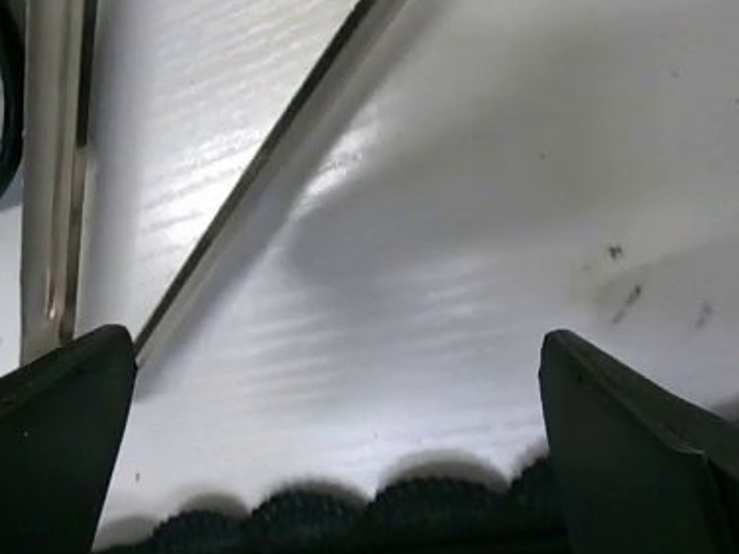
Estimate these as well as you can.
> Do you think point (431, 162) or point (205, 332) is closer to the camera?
point (431, 162)
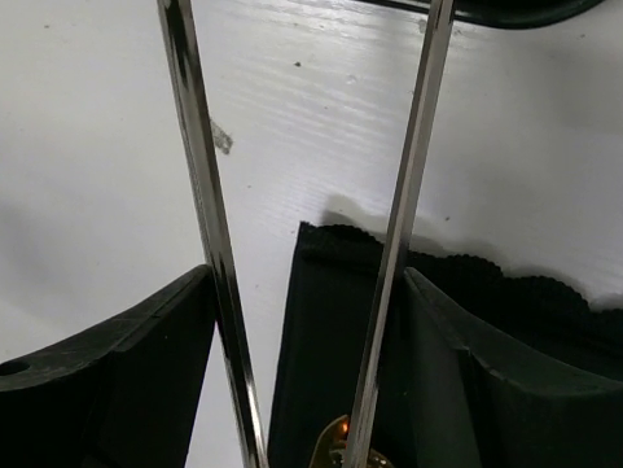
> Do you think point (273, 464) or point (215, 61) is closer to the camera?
point (215, 61)
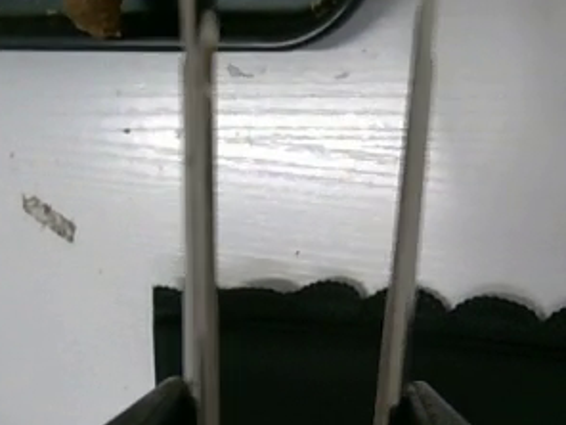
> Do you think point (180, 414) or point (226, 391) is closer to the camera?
point (180, 414)
